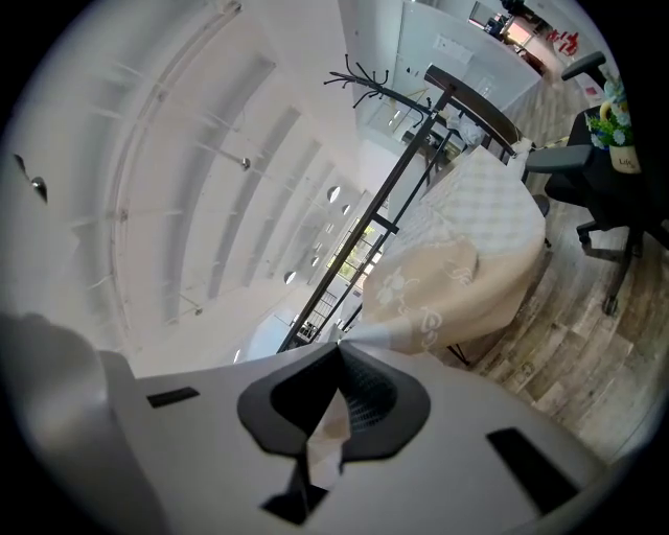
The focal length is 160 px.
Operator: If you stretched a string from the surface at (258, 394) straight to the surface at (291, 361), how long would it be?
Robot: My estimate is 1 inch.
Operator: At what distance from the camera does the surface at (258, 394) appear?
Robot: It's about 2 inches away.
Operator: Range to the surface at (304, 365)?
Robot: The surface at (304, 365) sits about 3 inches away.
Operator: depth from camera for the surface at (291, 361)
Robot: The camera is 3 inches from the surface at (291, 361).
